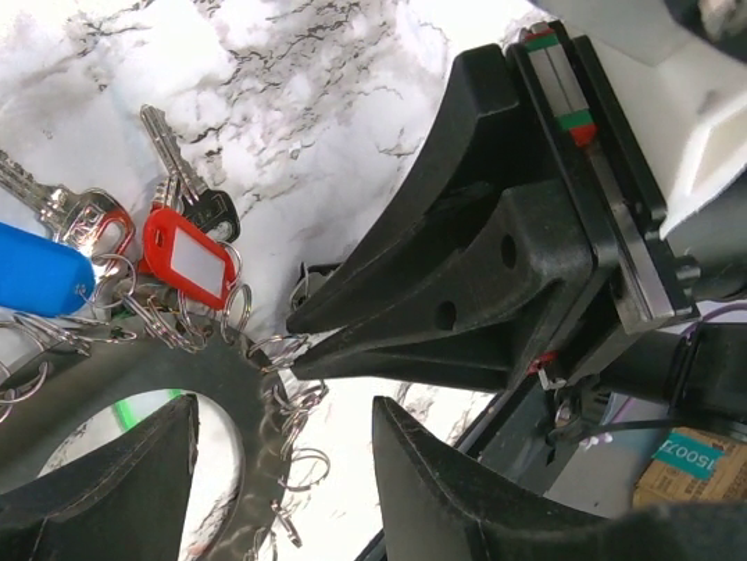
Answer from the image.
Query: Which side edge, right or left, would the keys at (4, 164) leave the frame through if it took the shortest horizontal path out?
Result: Left
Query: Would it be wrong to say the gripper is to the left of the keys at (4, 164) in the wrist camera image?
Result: Yes
